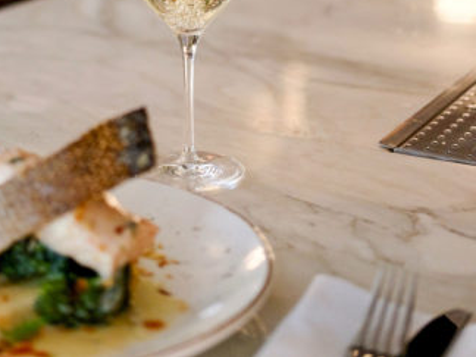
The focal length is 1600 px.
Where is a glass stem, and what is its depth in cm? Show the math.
Pixel: (188, 94)
Opposite edges: (188, 34), (188, 162)
Size in pixels = 162 − 34 = 128 px
Physical size ≈ 8.4 cm
Depth = focal length × physical size ÷ size in pixels = 1600 × 8.4 ÷ 128 = 105.0 cm
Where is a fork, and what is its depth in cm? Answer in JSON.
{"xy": [387, 316], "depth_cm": 81.5}
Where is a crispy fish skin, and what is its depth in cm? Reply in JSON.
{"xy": [27, 203], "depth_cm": 79.4}
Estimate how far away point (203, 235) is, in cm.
88.0
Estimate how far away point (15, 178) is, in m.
0.798
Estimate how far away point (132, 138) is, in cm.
80.6
